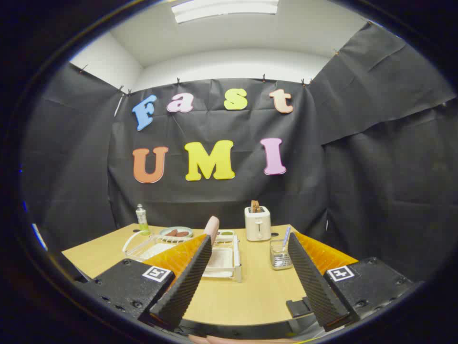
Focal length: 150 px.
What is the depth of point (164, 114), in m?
0.986
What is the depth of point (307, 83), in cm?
119.1
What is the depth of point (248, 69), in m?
1.178
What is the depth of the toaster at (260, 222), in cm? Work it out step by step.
Real span ≈ 12.0 cm
Edges: (245, 224), (270, 222)
Span in the image = √((270 - 245)² + (224 - 222)²) = 25 px
Depth = focal length · real span / span in the image = 150 · 12.0 / 25 = 72.0 cm
